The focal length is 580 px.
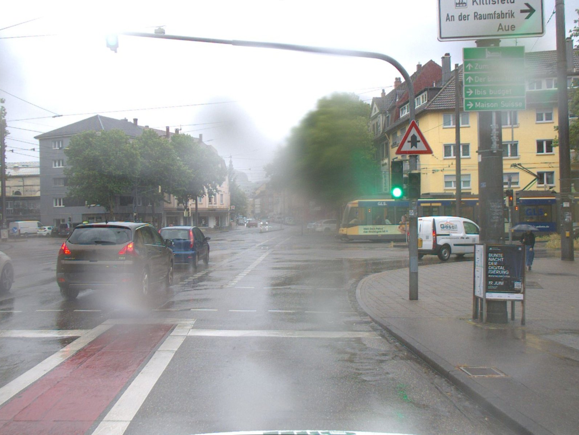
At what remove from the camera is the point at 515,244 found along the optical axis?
31.7 feet

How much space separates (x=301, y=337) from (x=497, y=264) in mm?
3516

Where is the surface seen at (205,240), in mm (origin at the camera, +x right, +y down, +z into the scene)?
(-3295, 861, 22845)

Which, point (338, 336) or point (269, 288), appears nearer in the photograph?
point (338, 336)

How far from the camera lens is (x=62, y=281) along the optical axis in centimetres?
1140

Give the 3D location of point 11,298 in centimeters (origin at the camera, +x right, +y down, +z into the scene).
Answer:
(-609, 168, 1268)

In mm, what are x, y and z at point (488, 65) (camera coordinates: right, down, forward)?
(3277, -2374, 9665)

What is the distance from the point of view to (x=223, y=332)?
8.65 meters

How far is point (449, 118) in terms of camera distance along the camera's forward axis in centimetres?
997

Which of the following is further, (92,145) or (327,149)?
(92,145)

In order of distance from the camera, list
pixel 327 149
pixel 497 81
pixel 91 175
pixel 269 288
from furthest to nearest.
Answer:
pixel 91 175
pixel 327 149
pixel 269 288
pixel 497 81

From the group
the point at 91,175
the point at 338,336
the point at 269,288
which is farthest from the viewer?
the point at 91,175

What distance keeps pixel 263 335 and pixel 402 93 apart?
184 inches

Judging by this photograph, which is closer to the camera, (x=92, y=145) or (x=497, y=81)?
(x=497, y=81)

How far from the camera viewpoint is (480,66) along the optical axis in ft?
31.8

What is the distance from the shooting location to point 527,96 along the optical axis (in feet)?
31.8

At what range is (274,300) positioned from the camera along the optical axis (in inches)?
488

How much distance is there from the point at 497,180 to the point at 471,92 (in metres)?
1.44

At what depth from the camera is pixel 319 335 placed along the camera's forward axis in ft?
28.3

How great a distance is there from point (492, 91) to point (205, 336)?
597cm

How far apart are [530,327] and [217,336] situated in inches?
192

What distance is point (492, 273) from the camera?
9.65 metres

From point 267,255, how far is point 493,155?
64.1ft
